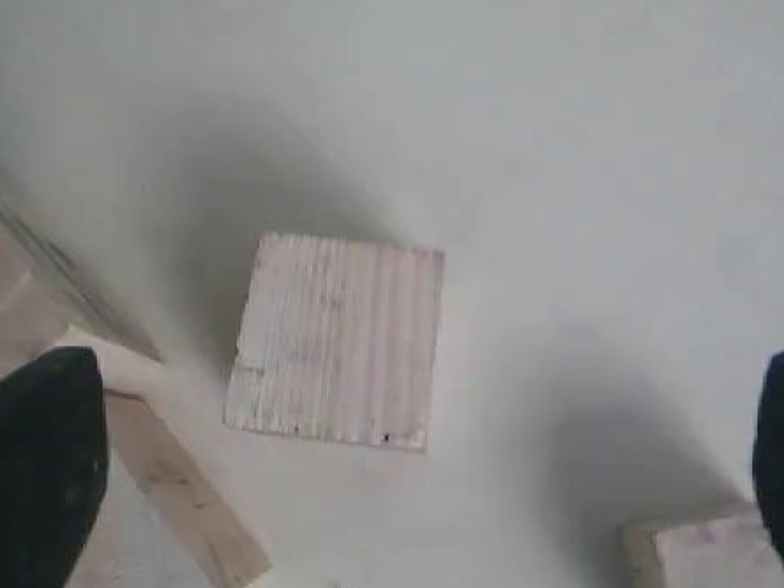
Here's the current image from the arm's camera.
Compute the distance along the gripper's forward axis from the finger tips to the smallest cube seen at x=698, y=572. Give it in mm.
62 mm
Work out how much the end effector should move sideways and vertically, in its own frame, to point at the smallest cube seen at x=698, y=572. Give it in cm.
Right 6.6 cm, down 9.3 cm
